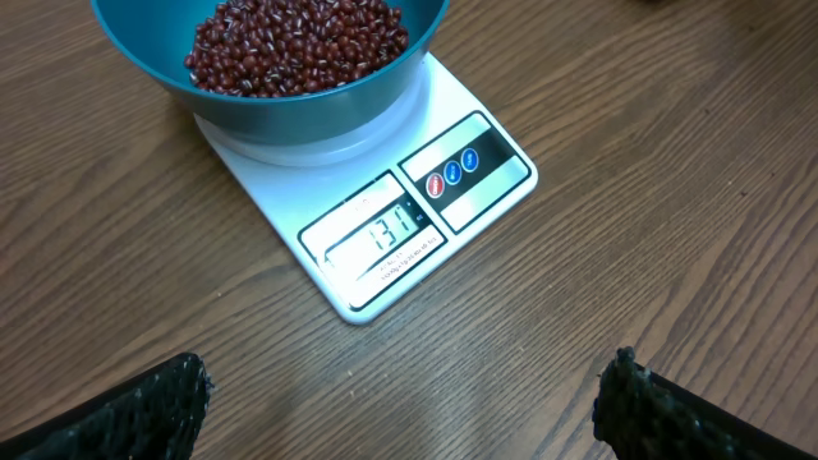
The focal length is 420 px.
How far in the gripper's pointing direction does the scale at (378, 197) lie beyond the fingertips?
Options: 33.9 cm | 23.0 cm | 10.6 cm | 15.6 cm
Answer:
15.6 cm
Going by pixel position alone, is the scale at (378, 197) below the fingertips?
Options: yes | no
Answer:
no
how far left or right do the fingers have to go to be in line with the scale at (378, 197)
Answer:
1.8 cm left
